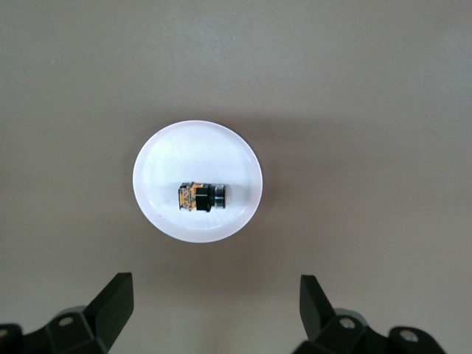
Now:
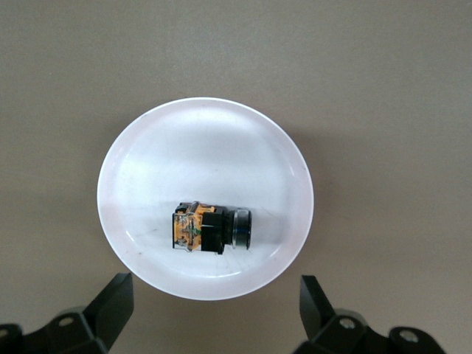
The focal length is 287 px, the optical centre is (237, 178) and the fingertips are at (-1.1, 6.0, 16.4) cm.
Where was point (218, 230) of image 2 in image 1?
[206, 197]
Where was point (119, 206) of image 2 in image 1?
[145, 187]
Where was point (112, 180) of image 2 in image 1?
[140, 171]
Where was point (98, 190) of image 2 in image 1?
[133, 178]
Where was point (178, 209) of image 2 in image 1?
[181, 186]
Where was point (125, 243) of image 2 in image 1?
[150, 209]
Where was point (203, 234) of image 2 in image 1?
[197, 200]
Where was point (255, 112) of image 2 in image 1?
[224, 128]
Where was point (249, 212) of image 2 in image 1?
[224, 186]
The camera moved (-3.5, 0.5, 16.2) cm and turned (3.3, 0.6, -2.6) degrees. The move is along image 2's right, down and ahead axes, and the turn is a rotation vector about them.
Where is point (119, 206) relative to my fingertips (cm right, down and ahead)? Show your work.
In image 1: (145, 187)
Lens distortion: small
With the camera's turn undone = (145, 187) rotated by (-3.3, -0.6, 2.6) degrees = (141, 199)
Disparity in x = 141 - 119 = 22 px
Pixels from centre = 141 - 237 = -96 px
Depth = (focal length × move right - pixels from centre × move ahead) / disparity = (287 × (-3.5) - (-96) × 16.2) / 22 = (-1004.5 - (-1555.2)) / 22 = 550.7 / 22 = 25.0 cm
Right of the camera ≈ -10.4 cm
Down from the camera ≈ 2.5 cm
Offset = (right, down, depth) - fingertips = (-10.4, 2.5, 25.0) - (-1.1, 6.0, 16.4) = (-9.3, -3.5, 8.6) cm
Between the fingers? no
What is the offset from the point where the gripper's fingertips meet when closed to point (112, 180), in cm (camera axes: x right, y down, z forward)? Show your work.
In image 1: (140, 171)
Lens distortion: small
With the camera's turn undone = (140, 171) rotated by (-3.3, -0.6, 2.6) degrees = (137, 183)
Disparity in x = 137 - 112 = 25 px
Pixels from centre = 137 - 237 = -100 px
Depth = (focal length × move right - pixels from centre × move ahead) / disparity = (287 × (-3.5) - (-100) × 16.2) / 25 = (-1004.5 - (-1620)) / 25 = 615.5 / 25 = 24.6 cm
Right of the camera = (x - centre x) × depth / focal length = (112 - 237) × 24.6 / 287 = -10.7 cm
Down from the camera = (y - centre y) × depth / focal length = (180 - 178) × 24.6 / 287 = 0.2 cm
Offset = (right, down, depth) - fingertips = (-10.7, 0.2, 24.6) - (-1.1, 6.0, 16.4) = (-9.6, -5.8, 8.2) cm
Between the fingers? no
